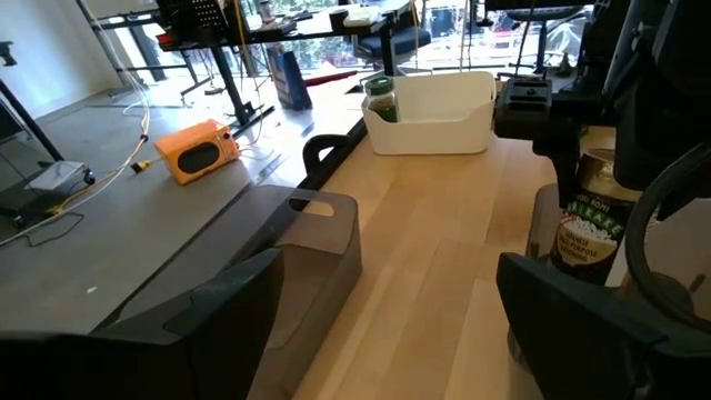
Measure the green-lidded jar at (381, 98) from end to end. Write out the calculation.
True size ≈ 6.1 cm
Endpoints: (380, 76), (383, 119)
Apparent size = √((383 - 380)² + (119 - 76)²) = 43 px
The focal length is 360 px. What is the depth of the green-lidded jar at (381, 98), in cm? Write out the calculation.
Depth = focal length × true size / apparent size = 360 × 6.1 / 43 = 51.1 cm
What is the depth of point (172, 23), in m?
2.041
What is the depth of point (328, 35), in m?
1.849
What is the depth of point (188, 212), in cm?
211.3
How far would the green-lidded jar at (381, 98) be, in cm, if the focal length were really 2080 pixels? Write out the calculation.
Depth = focal length × true size / apparent size = 2080 × 6.1 / 43 = 295.1 cm
